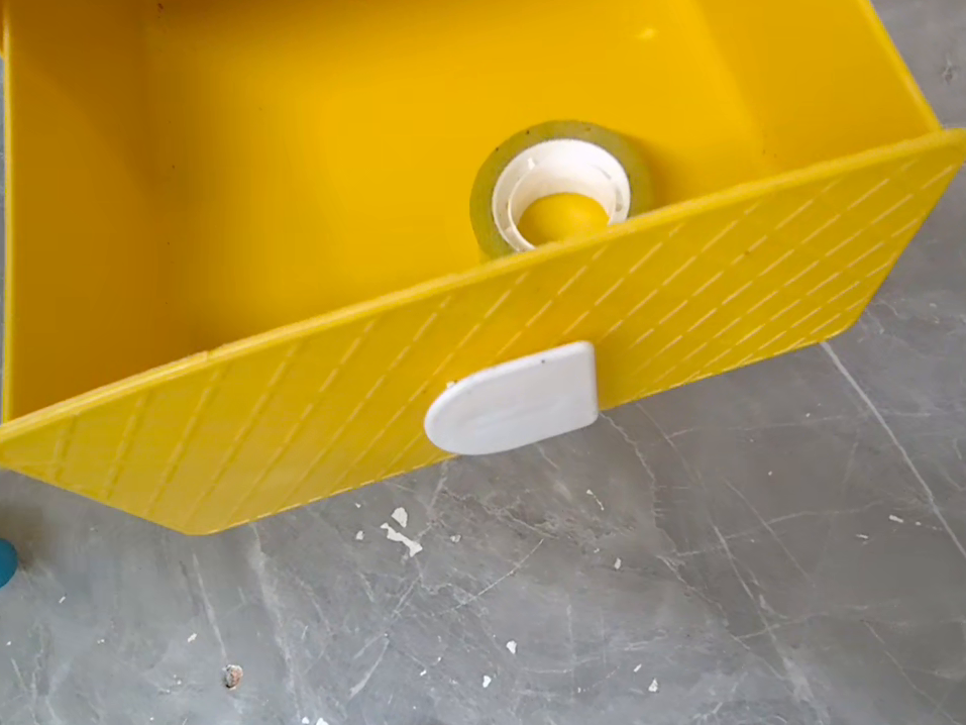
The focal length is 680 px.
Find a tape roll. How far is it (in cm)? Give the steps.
Position in the image: (559, 159)
Opposite edges: (471, 206), (640, 155)
Apparent size = √((640 - 471)² + (206 - 155)²) = 177 px
Real size ≈ 4.5 cm
Distance = focal length · real size / apparent size = 680 · 4.5 / 177 = 17.3 cm
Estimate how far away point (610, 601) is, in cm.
30.9
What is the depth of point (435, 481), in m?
0.337
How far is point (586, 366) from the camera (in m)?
0.134
